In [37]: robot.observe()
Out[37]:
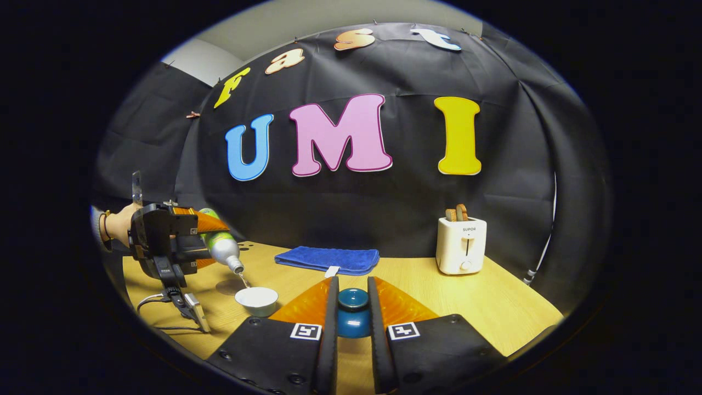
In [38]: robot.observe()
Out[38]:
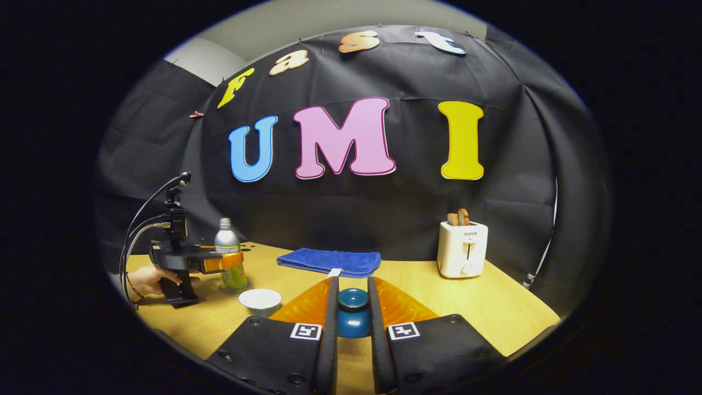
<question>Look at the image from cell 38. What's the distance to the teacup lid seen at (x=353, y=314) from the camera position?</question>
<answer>Roughly 9 cm.</answer>
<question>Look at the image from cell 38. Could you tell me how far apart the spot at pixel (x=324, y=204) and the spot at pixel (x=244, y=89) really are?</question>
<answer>Roughly 98 cm.</answer>
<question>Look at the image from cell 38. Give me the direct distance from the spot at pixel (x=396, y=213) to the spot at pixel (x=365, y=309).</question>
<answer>Roughly 53 cm.</answer>
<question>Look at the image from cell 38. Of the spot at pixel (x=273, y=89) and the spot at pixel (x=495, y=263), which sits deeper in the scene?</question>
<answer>The spot at pixel (x=273, y=89).</answer>
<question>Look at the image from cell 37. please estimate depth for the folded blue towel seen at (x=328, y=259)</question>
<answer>Roughly 59 cm.</answer>
